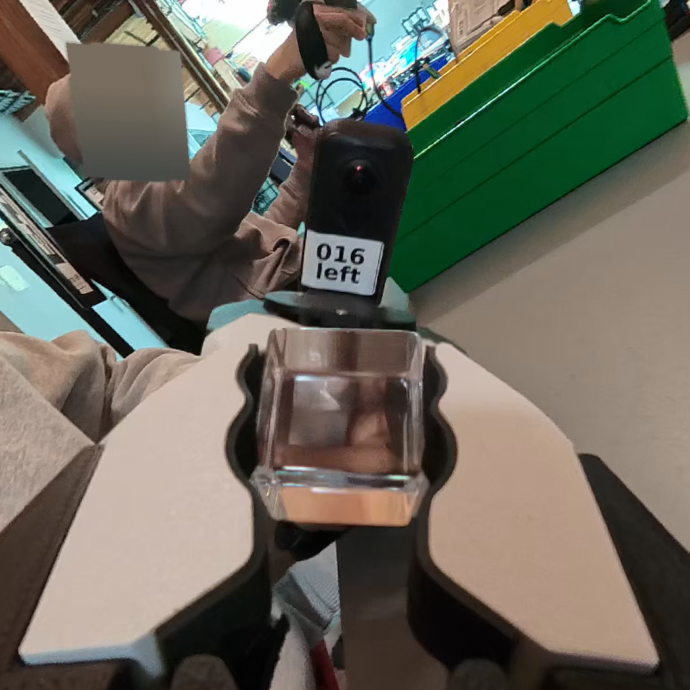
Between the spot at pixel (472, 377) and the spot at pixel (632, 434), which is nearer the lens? The spot at pixel (472, 377), it seems.
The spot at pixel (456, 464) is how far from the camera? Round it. It's roughly 0.09 m from the lens.
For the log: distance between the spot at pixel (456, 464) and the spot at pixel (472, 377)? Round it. Close to 0.03 m.
